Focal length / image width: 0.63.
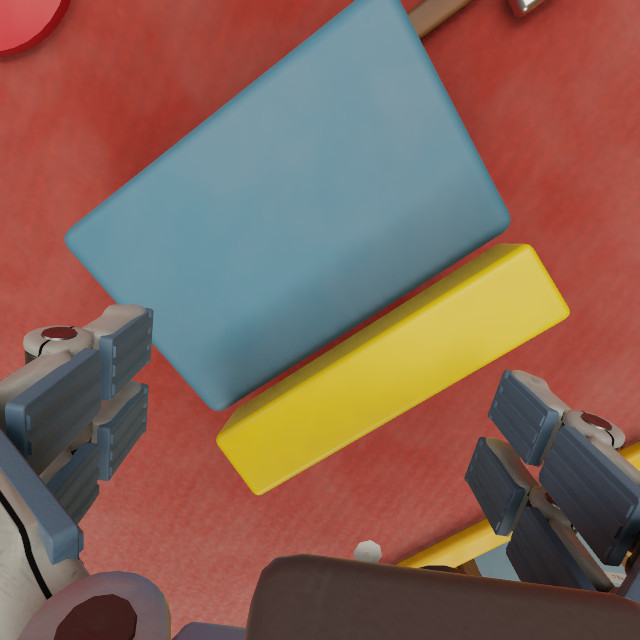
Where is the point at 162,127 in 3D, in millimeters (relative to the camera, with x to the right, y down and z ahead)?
(-101, -124, 264)

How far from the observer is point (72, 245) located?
210 mm

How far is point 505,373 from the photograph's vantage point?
14.2 centimetres

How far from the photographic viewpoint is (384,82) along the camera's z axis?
0.614ft

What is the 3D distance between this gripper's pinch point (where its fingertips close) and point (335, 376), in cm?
5.2

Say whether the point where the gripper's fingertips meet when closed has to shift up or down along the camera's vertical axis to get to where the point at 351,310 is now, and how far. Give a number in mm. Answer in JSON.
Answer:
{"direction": "up", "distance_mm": 34}

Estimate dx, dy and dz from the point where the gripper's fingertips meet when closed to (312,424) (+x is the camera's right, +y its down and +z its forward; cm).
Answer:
(-0.4, 2.4, 5.7)

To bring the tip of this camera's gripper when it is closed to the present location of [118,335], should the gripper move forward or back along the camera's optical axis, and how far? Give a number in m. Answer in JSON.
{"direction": "back", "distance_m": 0.035}

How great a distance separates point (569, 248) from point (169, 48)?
0.30 m

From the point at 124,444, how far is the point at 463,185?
184mm

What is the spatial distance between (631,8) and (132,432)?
0.35 meters

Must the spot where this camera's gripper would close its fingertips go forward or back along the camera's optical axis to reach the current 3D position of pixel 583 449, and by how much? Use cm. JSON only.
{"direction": "back", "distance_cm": 4.4}

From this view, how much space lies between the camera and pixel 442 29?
0.817 feet

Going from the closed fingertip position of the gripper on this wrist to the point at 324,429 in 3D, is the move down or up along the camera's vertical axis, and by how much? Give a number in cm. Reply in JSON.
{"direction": "down", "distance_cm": 2.6}

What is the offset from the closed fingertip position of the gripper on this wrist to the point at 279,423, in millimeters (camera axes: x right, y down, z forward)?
(-21, 23, 59)

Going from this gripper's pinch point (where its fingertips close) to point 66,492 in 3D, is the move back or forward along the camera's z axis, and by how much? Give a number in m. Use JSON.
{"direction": "back", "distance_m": 0.050}

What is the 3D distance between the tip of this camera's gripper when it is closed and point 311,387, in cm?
5.4

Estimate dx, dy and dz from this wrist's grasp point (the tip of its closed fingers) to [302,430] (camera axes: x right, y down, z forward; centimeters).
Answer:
(-0.9, 2.7, 5.9)

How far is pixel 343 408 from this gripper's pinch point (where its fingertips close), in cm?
5.8

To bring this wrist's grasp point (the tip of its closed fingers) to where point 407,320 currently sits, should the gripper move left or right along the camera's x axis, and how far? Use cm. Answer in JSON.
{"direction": "right", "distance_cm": 4.0}
